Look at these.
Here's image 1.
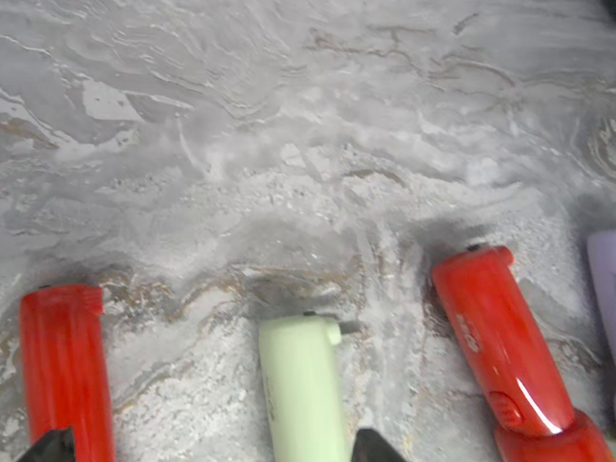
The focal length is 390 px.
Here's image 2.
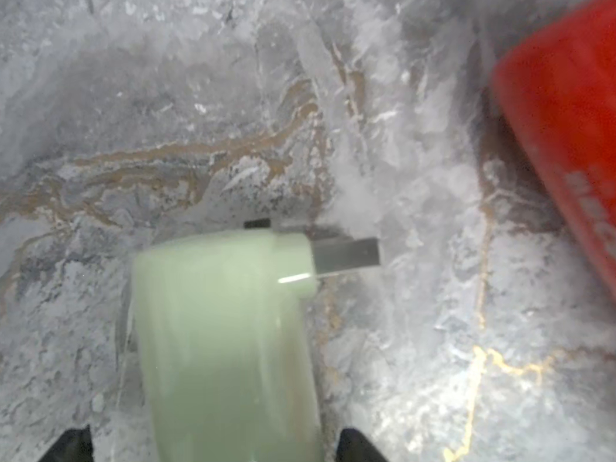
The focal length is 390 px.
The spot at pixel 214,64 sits 3.8 inches from the camera.
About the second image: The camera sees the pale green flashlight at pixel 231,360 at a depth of 3.1 inches.
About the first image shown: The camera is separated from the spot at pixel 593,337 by 11.6 inches.
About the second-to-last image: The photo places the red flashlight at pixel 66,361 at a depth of 6.0 inches.
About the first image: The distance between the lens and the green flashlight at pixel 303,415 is 7.4 inches.
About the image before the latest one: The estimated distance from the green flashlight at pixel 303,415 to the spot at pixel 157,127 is 6.3 inches.
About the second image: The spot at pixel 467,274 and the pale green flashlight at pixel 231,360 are 2.5 inches apart.
